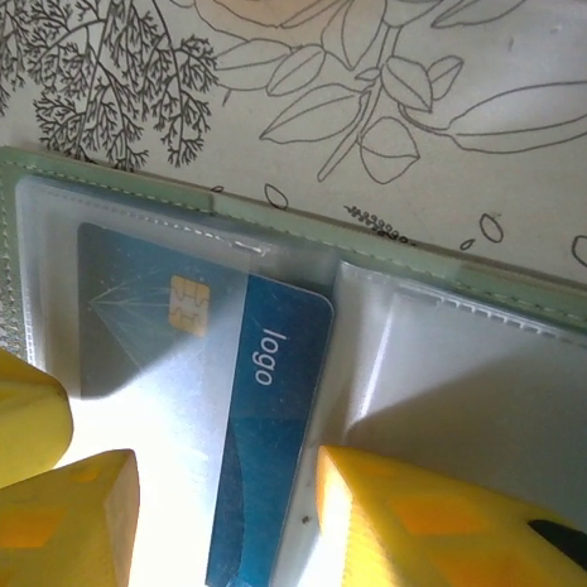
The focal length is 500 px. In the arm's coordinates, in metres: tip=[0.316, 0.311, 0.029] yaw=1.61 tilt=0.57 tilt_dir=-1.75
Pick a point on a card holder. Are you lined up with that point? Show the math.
Card holder: pixel (130, 277)
Going straight down, the gripper lands at: (256, 439)
Offset right in the image ≈ -0.032 m
Offset up in the image ≈ 0.030 m
Image right, in the arm's axes = (cos(yaw), sin(yaw)) = (cos(1.61), sin(1.61)) = (-0.039, 0.999)
Image up, in the arm's axes = (-sin(yaw), cos(yaw)) = (-0.999, -0.039)
Move = offset right · image right + offset up · image up = -0.032 · (-0.039, 0.999) + 0.030 · (-0.999, -0.039) = (-0.029, -0.033) m
Goal = tip + move = (0.316, 0.311) + (-0.029, -0.033) = (0.287, 0.278) m
Length of the move = √((-0.029)² + (-0.033)²) = 0.044 m
Lined up (within 0.02 m)? 0.044 ≥ 0.02, so no
